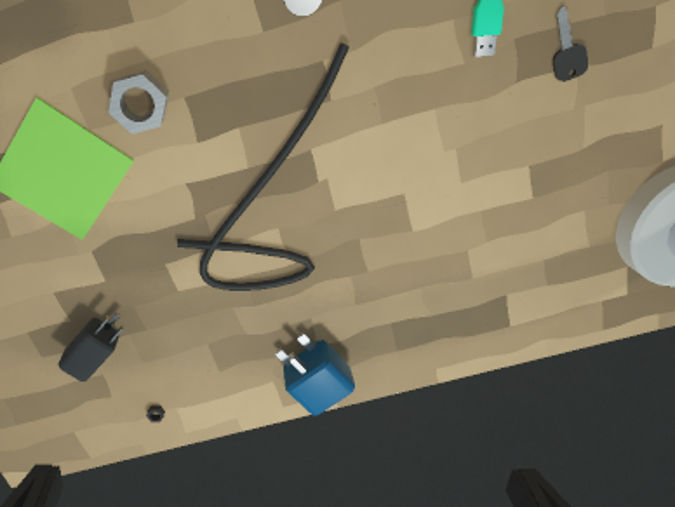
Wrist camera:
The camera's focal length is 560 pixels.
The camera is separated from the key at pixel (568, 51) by 373 millimetres.
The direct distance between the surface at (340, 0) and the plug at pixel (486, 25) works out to 89 millimetres.
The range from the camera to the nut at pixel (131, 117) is 337 millimetres.
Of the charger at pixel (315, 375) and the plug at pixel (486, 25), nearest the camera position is the plug.
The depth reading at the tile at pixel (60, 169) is 352 millimetres.
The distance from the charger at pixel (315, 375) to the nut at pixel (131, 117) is 223 millimetres.
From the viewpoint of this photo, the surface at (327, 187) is 391 millimetres away.
